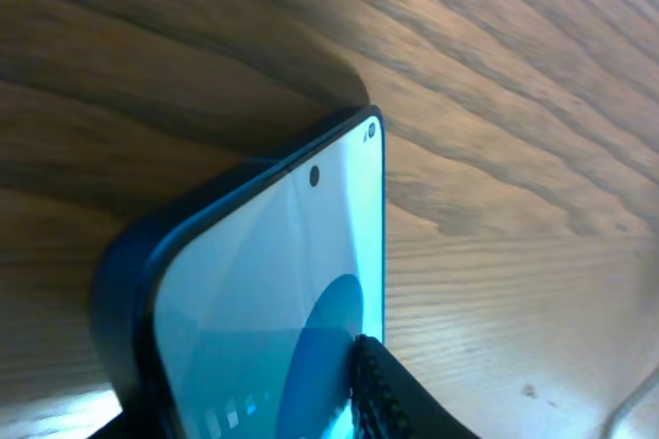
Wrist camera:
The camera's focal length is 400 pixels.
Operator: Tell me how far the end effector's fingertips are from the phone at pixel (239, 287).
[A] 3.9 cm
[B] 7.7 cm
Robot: A
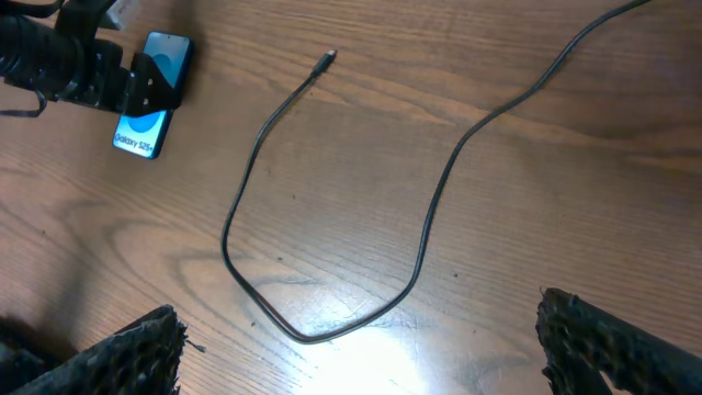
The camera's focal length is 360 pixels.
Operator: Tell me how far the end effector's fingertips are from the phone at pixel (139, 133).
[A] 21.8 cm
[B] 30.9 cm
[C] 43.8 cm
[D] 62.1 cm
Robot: C
